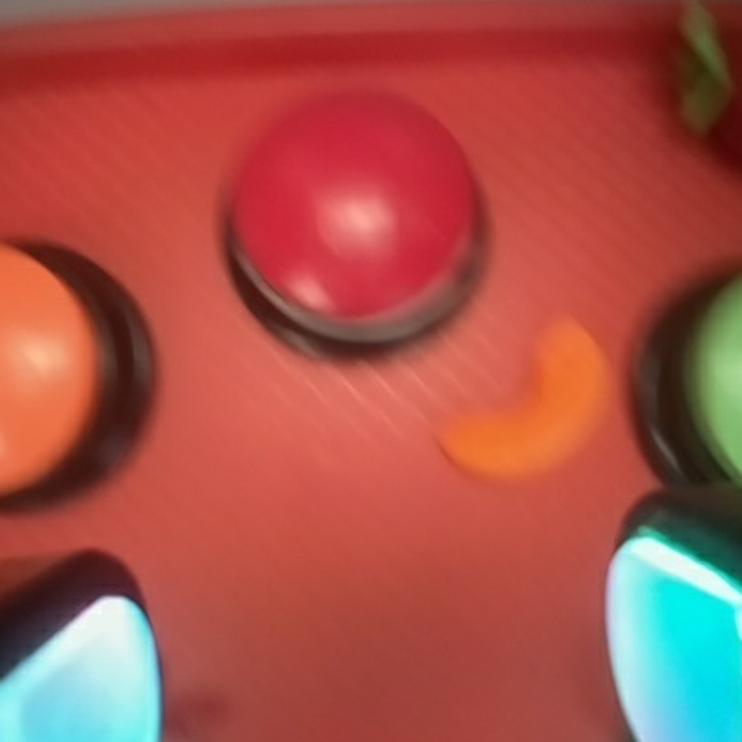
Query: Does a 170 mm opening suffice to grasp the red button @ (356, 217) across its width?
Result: Yep
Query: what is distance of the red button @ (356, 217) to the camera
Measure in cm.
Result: 17.4 cm
